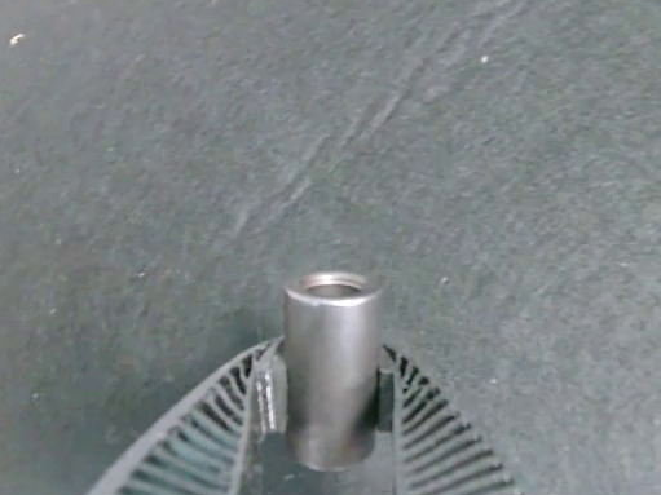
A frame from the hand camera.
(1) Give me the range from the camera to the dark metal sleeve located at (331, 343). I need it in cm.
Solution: 11.6 cm
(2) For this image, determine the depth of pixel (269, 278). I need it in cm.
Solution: 17.8 cm
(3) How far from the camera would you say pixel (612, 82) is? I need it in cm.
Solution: 16.7 cm
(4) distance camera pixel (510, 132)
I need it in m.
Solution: 0.171 m
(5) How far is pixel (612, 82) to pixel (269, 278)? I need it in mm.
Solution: 114 mm
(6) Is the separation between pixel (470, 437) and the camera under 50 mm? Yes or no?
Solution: no
